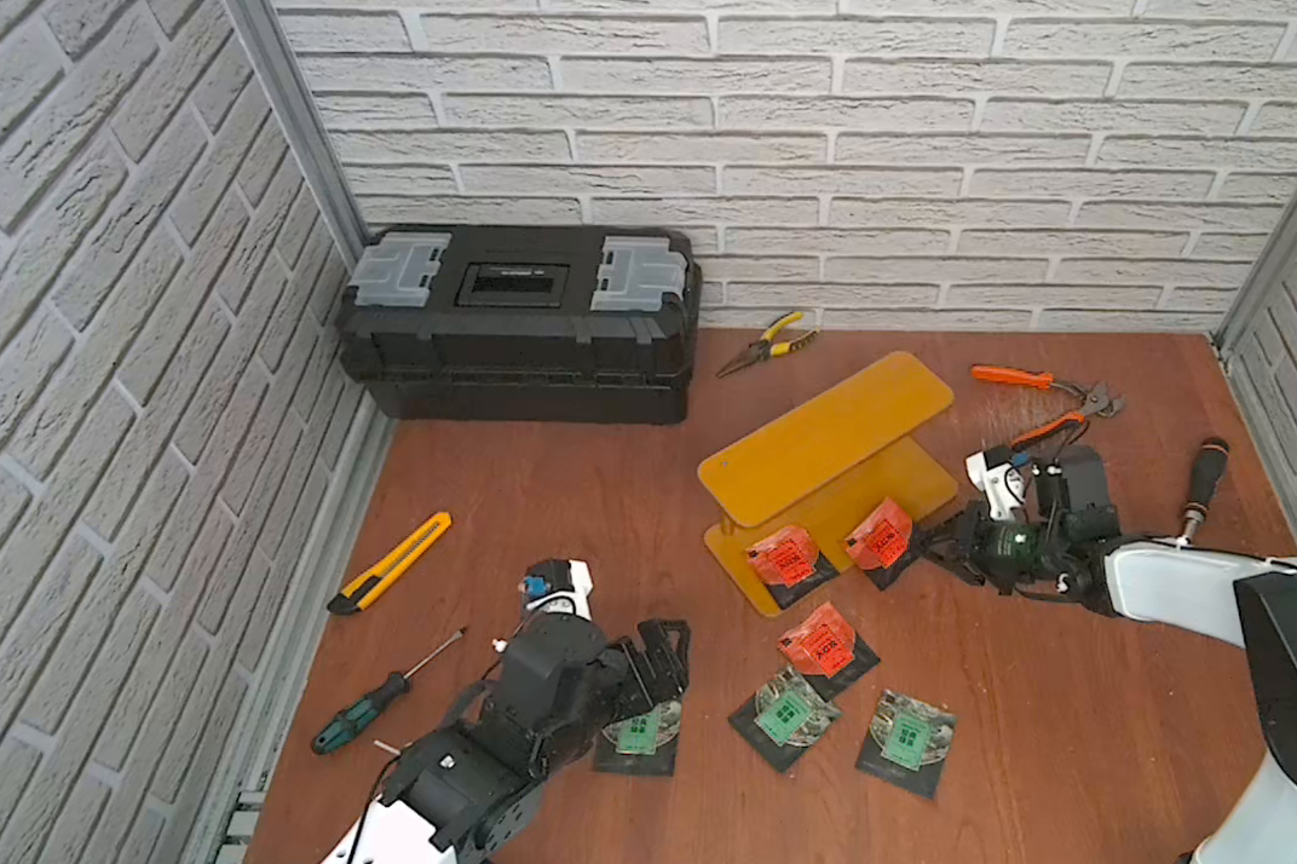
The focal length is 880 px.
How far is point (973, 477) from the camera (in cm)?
92.7
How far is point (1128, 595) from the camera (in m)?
0.698
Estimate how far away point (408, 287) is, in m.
1.029
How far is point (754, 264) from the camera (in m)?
1.184
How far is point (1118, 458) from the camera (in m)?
1.109
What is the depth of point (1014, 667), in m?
0.928
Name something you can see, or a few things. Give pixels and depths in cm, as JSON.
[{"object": "red tea bag", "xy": [823, 649], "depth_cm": 93.3}, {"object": "red tea bag large", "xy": [785, 560], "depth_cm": 98.8}, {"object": "orange black pliers", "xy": [1097, 401], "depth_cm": 114.8}, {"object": "green handled screwdriver", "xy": [353, 714], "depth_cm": 86.5}, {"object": "yellow black pliers", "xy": [767, 346], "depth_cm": 120.4}, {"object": "black plastic toolbox", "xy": [438, 326], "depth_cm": 100.0}]
